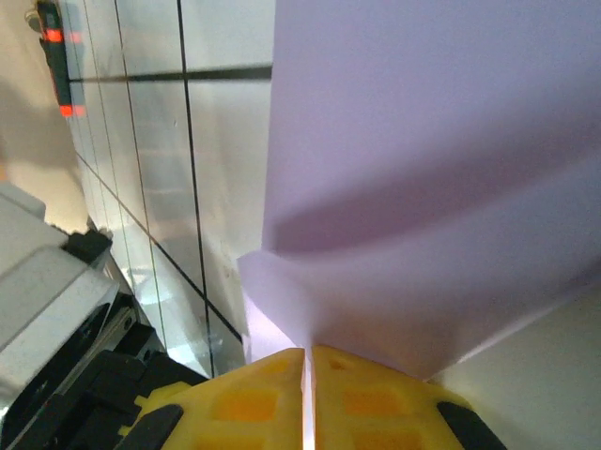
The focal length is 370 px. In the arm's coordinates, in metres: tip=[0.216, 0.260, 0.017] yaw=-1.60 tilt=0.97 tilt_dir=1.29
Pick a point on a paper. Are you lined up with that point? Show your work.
Paper: at (423, 187)
Spot straight below the gripper: (335, 353)
Gap right in the image: about 0.026 m
Gap up in the image: about 0.047 m
Image right, in the arm's axes = (cos(yaw), sin(yaw)) = (cos(-1.60), sin(-1.60)) = (-0.029, -1.000)
Image up, in the arm's axes = (-sin(yaw), cos(yaw)) = (1.000, -0.029)
Move = gap right * image right + gap up * image up = 0.026 * (-0.029, -1.000) + 0.047 * (1.000, -0.029) = (0.046, -0.027) m
Goal = tip + move = (0.216, 0.260) + (0.046, -0.027) = (0.262, 0.233) m
Length of the move = sqrt(0.046^2 + (-0.027)^2) = 0.053 m
Lined up (within 0.02 m)? 0.053 >= 0.02, so no
